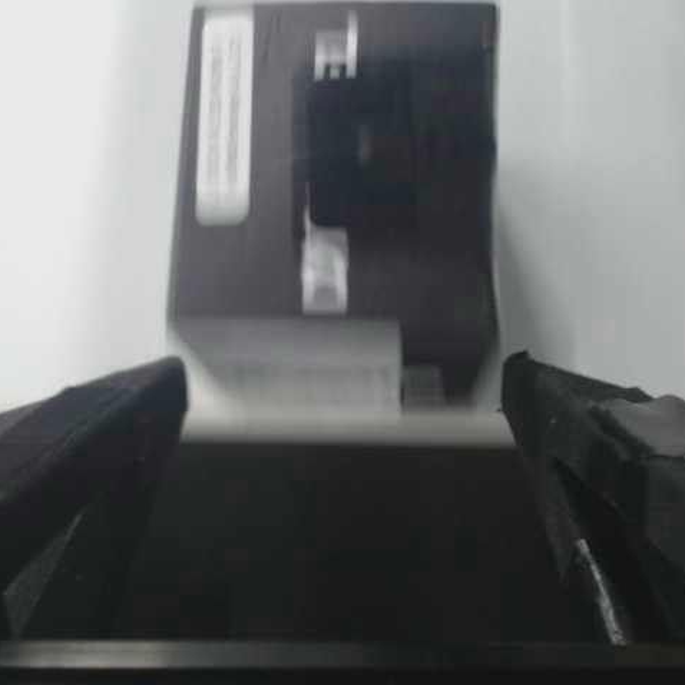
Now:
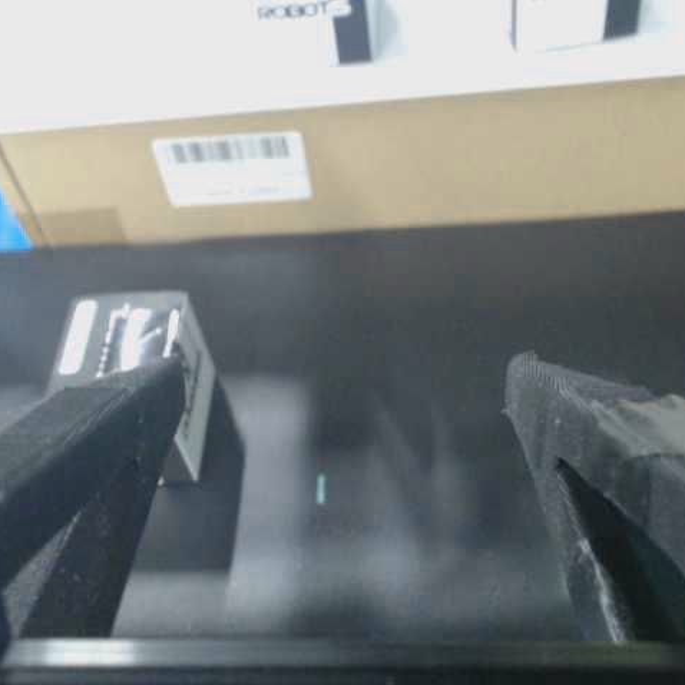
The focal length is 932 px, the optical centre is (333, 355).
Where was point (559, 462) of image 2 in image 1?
on the gripper
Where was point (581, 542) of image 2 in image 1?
on the gripper
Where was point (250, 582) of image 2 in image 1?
out of view
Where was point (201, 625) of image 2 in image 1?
out of view
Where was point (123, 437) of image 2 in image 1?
on the gripper
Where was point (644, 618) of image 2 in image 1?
on the gripper
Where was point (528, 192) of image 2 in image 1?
hidden
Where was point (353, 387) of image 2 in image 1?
out of view
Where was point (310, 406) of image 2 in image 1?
out of view
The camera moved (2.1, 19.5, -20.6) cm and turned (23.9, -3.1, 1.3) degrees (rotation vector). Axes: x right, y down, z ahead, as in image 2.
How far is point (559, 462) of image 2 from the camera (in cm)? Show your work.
In image 1: it moves with the camera, so can't triangulate
Depth by eye ≈ 13.9 cm
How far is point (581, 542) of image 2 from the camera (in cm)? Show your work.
In image 1: it moves with the camera, so can't triangulate
Depth by eye ≈ 13.3 cm
